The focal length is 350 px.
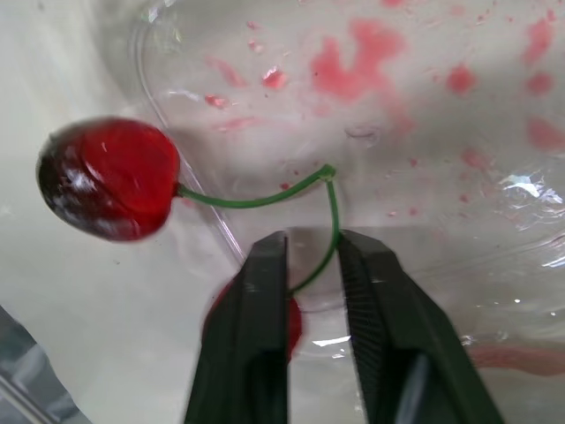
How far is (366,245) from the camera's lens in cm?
8.7

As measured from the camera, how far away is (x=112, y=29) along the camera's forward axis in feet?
0.300

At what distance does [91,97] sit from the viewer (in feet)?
0.330

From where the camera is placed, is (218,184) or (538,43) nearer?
(538,43)

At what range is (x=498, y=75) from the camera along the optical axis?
8.2cm

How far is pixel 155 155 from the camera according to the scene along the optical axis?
85mm

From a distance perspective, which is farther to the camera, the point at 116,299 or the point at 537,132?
the point at 116,299

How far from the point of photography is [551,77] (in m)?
0.081

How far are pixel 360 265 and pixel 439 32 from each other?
58mm

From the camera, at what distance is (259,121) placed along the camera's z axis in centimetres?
9.7

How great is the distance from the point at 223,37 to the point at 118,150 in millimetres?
39

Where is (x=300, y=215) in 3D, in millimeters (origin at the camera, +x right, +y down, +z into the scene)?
(5, 1, 105)

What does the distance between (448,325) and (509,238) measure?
0.157 ft

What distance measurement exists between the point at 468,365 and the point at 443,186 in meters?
0.050

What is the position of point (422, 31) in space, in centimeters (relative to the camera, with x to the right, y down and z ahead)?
(3.3, -4.3, 8.2)

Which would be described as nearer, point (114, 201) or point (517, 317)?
point (114, 201)

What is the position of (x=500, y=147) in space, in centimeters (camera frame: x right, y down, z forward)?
(5.6, -1.7, 8.8)

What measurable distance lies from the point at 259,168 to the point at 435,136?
4.9 centimetres

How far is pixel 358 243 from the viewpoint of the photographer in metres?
0.088

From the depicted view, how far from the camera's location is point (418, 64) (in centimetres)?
8.5

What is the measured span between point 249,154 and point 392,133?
0.132 ft
